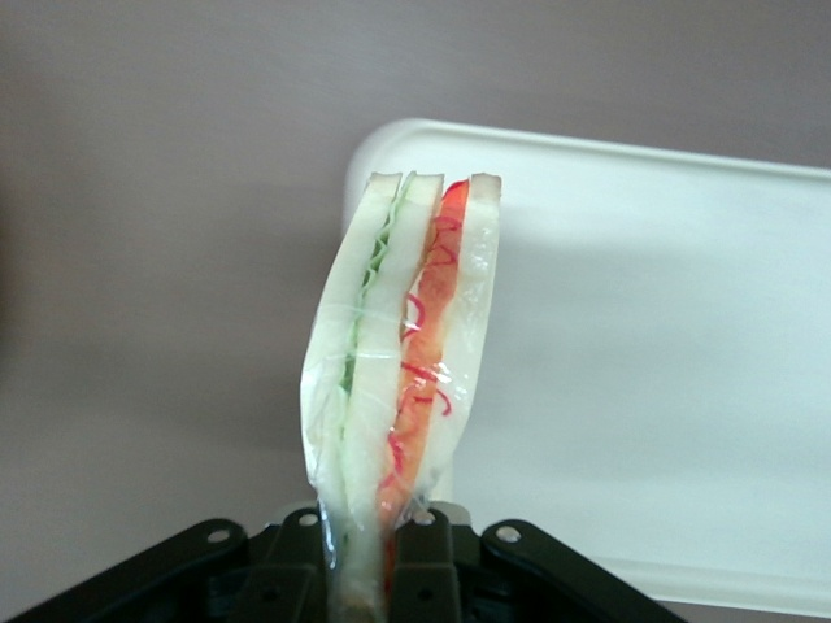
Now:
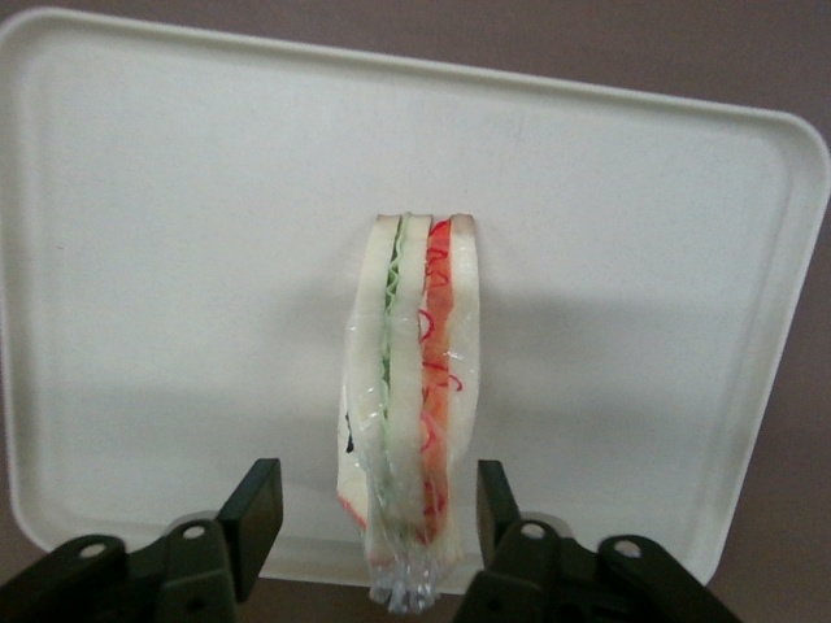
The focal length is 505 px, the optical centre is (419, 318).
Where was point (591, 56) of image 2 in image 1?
out of view
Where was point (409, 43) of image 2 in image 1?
[722, 142]
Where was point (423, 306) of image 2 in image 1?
moved
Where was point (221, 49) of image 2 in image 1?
[555, 150]
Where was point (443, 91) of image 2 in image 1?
[746, 183]
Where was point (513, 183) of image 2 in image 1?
[796, 262]
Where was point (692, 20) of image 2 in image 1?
out of view
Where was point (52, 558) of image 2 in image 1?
on the gripper
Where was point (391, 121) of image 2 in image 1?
[695, 209]
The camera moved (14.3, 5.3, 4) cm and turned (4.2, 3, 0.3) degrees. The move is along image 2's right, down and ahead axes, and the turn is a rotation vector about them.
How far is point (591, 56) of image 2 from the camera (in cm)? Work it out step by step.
In image 1: out of view, so can't triangulate
Estimated depth ≈ 22.9 cm
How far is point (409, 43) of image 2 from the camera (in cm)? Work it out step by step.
In image 1: (722, 142)
Lens distortion: small
Corrected for the turn = (722, 142) rotated by (-4.2, -3, -0.3) degrees = (680, 186)
Parallax in x = 680 - 409 = 271 px
Pixels from centre = 680 - 419 = 261 px
Depth = (focal length · move right - pixels from centre · move ahead) / parallax = (505 · 14.3 - 261 · 4) / 271 = (7221.5 - 1044) / 271 = 6177.5 / 271 = 22.8 cm
